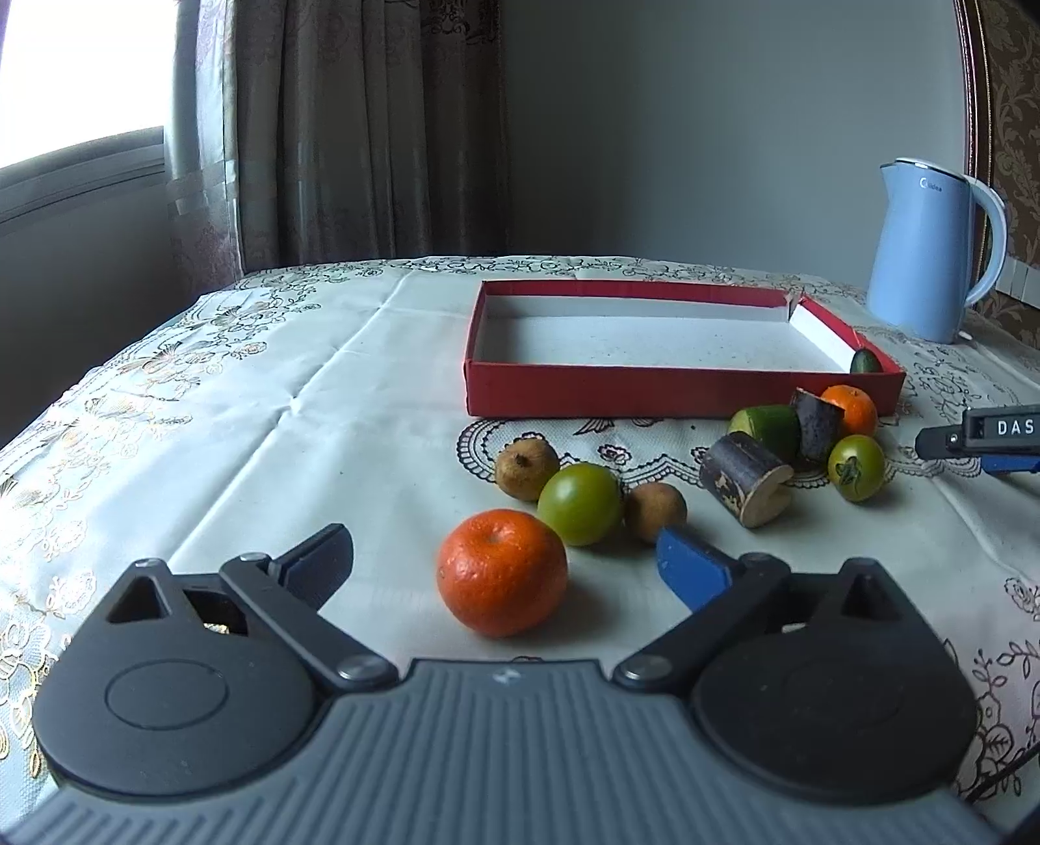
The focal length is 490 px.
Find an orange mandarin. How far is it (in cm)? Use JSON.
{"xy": [502, 571], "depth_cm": 14.3}
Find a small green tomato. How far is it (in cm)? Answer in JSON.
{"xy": [857, 467], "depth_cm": 19.4}
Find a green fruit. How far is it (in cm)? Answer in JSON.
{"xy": [767, 421], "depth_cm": 22.1}
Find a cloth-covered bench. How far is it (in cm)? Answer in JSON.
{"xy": [273, 416], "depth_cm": 28.4}
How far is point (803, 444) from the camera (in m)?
0.22
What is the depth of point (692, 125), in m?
0.97
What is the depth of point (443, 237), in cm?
121.4
